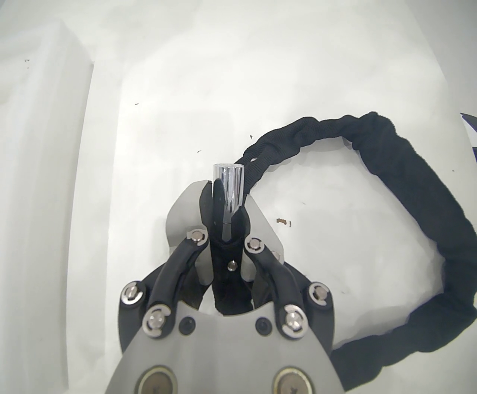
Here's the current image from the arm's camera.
**For a two-finger grasp, how wide is the cylinder? In centimetres, please.**
1.8 centimeters

**how far away is the cylinder from the camera in this shot
In centimetres, please.**
10.7 centimeters

**Longest visible extent of the cylinder? In centimetres, please.**
4.6 centimeters

